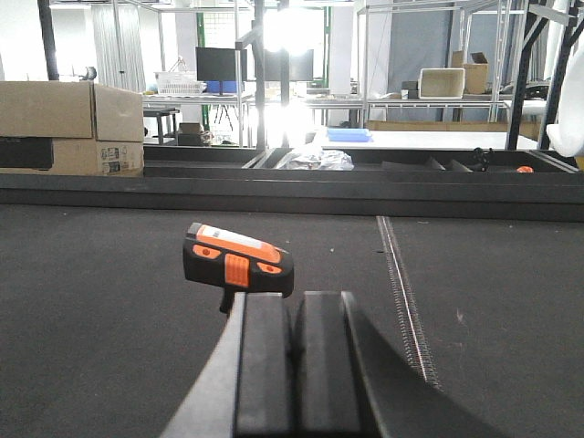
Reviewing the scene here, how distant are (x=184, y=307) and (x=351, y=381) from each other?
596 millimetres

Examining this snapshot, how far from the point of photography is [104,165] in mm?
1143

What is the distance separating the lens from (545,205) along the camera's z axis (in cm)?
97.9

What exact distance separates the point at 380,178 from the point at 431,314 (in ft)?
2.279

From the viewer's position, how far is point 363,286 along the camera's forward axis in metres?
0.705

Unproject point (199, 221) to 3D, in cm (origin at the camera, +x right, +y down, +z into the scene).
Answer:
(-20.5, 3.9, 100.4)

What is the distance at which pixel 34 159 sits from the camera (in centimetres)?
111.9

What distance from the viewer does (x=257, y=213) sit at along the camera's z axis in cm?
106.1

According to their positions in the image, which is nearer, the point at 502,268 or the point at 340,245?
the point at 502,268

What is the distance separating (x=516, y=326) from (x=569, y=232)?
42.3cm

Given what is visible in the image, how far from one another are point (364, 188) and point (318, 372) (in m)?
0.946

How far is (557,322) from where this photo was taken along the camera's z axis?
603 millimetres

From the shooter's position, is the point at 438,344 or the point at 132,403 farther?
the point at 438,344

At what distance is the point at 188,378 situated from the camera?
1.641 feet

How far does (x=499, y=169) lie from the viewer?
6.325ft

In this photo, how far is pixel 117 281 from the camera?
0.728m

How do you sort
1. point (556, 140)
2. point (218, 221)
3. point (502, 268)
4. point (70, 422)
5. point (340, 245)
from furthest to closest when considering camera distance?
point (556, 140) > point (218, 221) > point (340, 245) > point (502, 268) > point (70, 422)

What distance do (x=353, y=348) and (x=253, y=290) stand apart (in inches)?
12.34

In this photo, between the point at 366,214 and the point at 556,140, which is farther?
the point at 556,140

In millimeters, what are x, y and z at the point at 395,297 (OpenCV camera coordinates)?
(153, 138, 672)

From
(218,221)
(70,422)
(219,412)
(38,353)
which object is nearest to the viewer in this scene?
(219,412)

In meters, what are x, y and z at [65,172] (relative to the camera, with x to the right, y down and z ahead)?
(-0.555, -0.078, 1.120)

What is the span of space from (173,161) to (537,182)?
1.458 m
